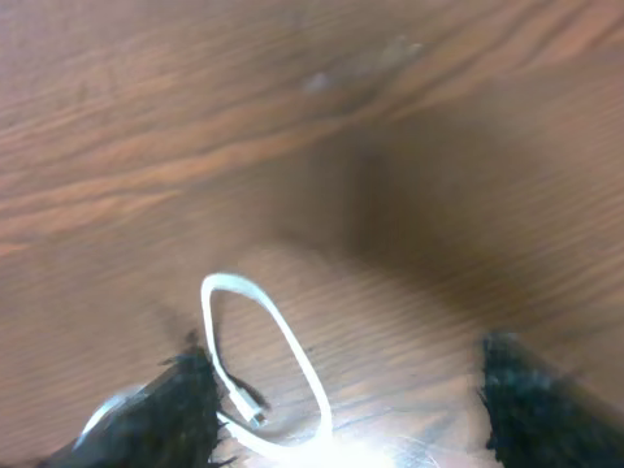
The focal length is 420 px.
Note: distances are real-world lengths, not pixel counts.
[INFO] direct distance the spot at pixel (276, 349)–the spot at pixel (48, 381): 14.1 cm
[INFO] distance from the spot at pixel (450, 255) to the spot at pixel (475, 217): 2.8 cm
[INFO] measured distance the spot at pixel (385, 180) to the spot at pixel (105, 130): 19.5 cm
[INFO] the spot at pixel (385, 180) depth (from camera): 26.5 cm
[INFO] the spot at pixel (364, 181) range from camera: 26.7 cm
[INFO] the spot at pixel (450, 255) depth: 25.0 cm
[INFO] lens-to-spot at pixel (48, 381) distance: 26.4 cm
